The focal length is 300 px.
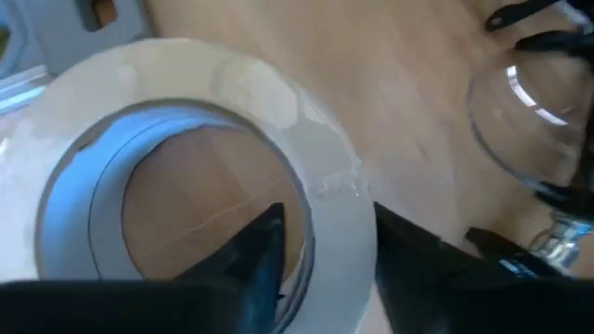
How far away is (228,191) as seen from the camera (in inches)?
4.73

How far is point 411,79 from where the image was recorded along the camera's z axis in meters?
0.116

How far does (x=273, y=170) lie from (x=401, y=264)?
6.0 cm

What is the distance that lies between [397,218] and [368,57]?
0.065 m

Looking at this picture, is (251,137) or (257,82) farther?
(251,137)

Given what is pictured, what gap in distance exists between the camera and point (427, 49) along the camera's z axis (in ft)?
0.381

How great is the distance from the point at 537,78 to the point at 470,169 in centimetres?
4.2

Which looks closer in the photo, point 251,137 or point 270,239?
point 270,239

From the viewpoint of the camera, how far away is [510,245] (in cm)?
10.3

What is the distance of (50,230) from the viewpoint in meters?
0.087

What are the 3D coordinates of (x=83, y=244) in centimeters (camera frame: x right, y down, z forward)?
(-7.1, 2.7, 10.0)

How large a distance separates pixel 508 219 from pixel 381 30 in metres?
0.088

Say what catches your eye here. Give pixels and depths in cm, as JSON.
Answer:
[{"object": "pale tape roll", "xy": [213, 83], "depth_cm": 8.2}]

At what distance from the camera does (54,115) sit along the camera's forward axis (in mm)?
82

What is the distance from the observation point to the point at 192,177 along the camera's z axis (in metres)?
0.121

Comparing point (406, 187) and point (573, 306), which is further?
point (406, 187)

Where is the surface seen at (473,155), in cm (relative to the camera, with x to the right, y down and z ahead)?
(6.9, -0.4, 11.5)

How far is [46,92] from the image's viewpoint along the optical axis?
82mm
